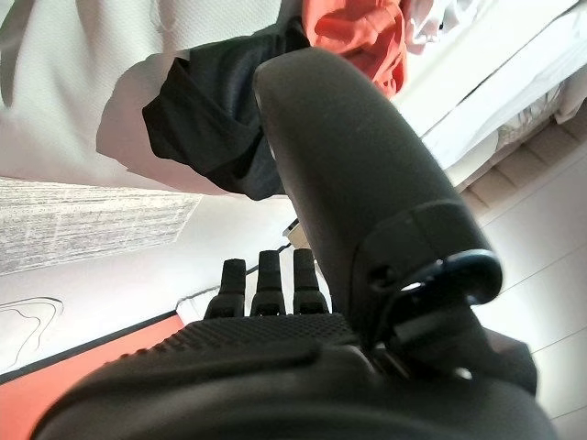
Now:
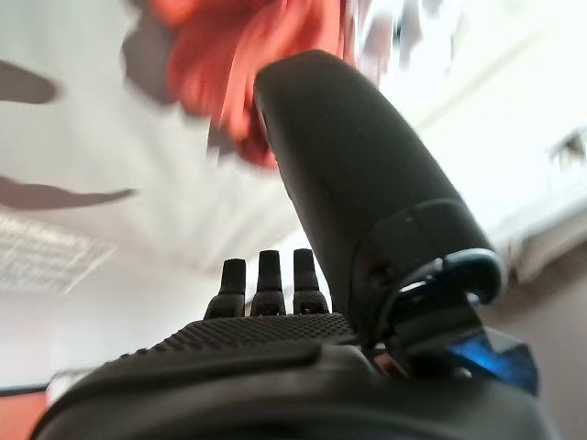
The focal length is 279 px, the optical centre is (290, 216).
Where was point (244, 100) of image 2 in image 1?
hidden
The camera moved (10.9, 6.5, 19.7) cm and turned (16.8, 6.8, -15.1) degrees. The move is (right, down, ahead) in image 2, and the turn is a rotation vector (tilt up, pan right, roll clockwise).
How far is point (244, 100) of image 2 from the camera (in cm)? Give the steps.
In image 1: hidden, so can't triangulate
Depth ≈ 22.3 cm
